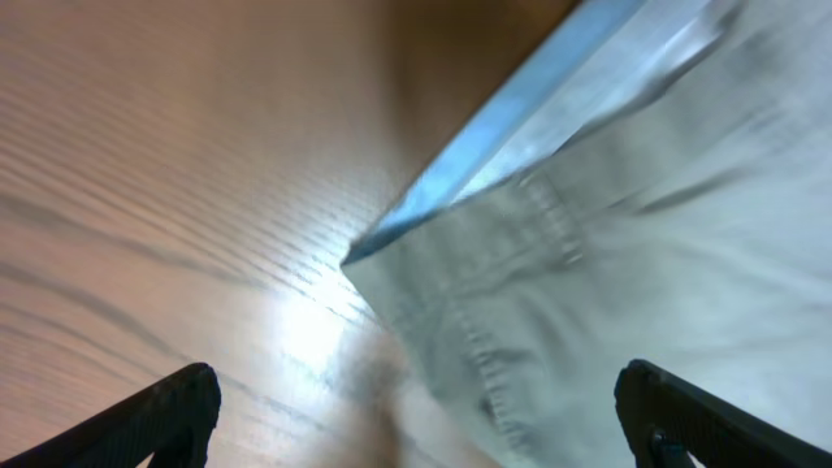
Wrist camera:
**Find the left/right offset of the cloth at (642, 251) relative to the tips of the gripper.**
0.118 m to the right

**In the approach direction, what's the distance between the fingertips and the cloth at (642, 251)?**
0.124 m

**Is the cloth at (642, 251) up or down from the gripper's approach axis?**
down

